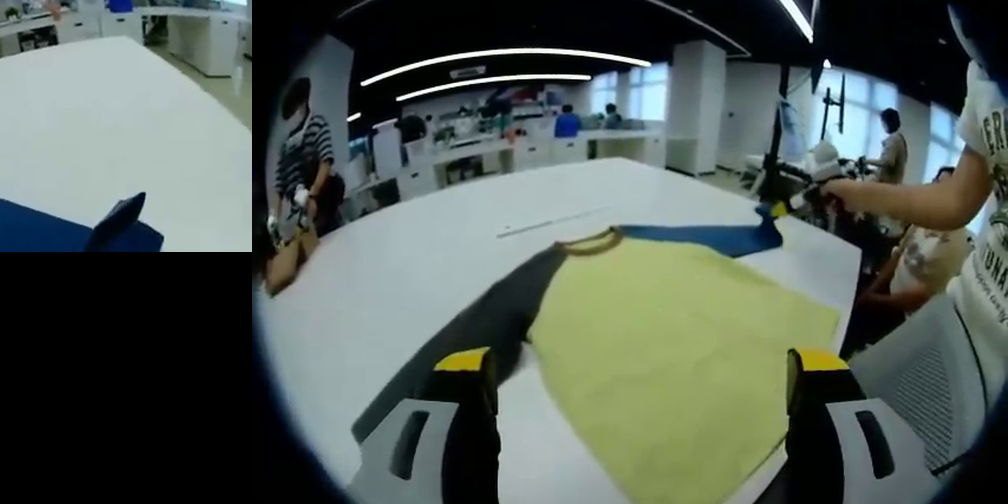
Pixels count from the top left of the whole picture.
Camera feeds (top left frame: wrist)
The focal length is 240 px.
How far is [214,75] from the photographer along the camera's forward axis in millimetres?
2737

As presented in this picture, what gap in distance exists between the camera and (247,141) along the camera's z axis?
32.2cm

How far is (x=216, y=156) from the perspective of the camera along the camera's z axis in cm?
29.2

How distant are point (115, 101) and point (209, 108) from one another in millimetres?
169

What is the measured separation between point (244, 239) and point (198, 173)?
0.10 m

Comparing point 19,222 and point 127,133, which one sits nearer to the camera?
point 19,222

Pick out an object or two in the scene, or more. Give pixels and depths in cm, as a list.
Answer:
- blue sleeve (0, 236): 18.6 cm

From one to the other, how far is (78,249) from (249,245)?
160 mm

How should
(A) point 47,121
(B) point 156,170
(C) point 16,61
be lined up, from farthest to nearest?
(C) point 16,61
(A) point 47,121
(B) point 156,170

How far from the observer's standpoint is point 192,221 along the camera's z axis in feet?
0.69

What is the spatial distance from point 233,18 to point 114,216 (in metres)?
2.93

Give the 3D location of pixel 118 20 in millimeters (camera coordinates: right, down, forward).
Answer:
(-22, -1004, 2131)

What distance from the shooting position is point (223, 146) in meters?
0.31

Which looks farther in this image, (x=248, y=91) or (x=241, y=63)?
(x=241, y=63)

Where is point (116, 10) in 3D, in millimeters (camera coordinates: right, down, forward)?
(-36, -1174, 2236)

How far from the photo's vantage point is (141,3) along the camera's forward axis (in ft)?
12.49

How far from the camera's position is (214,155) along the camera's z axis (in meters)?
0.29

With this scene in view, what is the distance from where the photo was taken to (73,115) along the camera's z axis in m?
0.39
